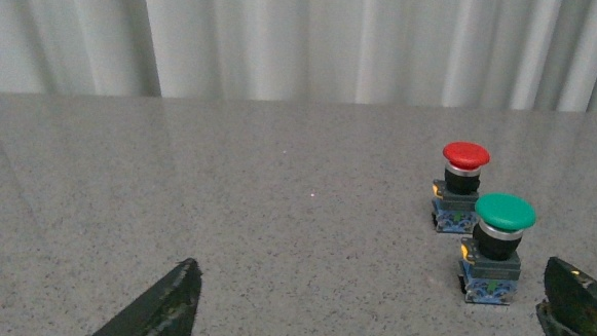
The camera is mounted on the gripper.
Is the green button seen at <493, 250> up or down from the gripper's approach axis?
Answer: down
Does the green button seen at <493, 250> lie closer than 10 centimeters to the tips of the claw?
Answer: No.
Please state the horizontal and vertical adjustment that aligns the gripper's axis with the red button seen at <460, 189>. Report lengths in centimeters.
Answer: right: 10.4; down: 11.3
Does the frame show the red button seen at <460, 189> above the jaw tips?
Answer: Yes.
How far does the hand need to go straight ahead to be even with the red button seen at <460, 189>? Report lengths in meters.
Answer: 0.220
